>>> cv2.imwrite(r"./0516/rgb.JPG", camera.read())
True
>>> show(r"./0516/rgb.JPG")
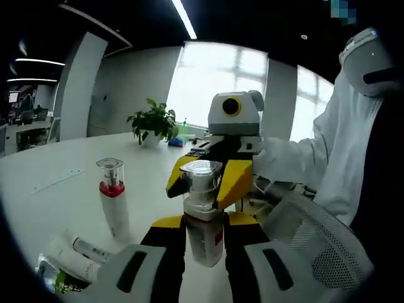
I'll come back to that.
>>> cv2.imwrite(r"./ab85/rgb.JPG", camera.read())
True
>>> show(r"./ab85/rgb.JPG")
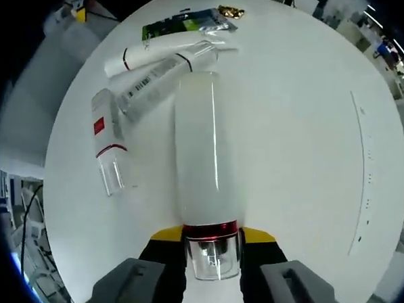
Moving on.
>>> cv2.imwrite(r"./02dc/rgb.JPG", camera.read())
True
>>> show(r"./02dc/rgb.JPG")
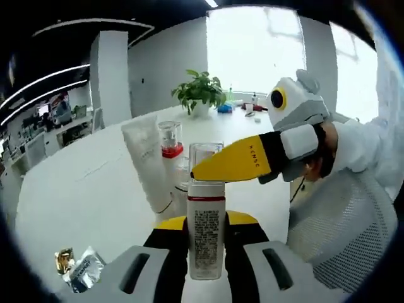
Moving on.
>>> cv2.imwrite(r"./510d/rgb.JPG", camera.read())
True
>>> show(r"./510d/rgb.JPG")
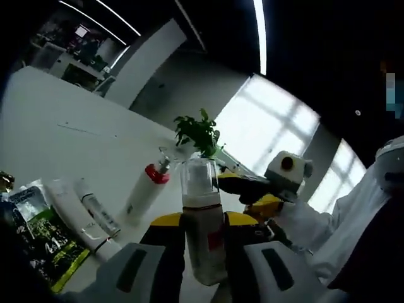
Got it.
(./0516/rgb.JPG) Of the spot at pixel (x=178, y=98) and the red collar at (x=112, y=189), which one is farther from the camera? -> spot at pixel (x=178, y=98)
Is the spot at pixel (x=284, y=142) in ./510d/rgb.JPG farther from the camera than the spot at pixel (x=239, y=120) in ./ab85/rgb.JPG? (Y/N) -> Y
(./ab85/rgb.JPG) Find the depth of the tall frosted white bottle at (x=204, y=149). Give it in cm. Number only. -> 9
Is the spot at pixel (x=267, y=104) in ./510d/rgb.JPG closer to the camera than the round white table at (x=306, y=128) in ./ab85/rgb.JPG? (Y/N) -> N
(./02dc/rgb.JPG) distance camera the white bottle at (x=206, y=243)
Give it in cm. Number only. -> 8
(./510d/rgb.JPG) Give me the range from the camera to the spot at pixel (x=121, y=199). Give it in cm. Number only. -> 25
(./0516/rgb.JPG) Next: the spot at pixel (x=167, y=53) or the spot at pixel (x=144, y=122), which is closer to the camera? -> spot at pixel (x=144, y=122)
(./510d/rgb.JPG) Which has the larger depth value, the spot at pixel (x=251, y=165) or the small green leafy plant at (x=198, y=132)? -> spot at pixel (x=251, y=165)
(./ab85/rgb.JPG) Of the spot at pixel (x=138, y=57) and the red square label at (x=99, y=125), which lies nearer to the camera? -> red square label at (x=99, y=125)
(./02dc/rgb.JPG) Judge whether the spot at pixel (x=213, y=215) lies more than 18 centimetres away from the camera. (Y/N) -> N
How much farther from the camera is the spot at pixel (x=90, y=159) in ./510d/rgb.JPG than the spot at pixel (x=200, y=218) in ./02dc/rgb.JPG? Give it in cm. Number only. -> 17
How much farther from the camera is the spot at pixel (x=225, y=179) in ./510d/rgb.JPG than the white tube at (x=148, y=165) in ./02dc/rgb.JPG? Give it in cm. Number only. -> 4
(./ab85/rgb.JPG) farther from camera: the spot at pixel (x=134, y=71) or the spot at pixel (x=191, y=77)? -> spot at pixel (x=134, y=71)
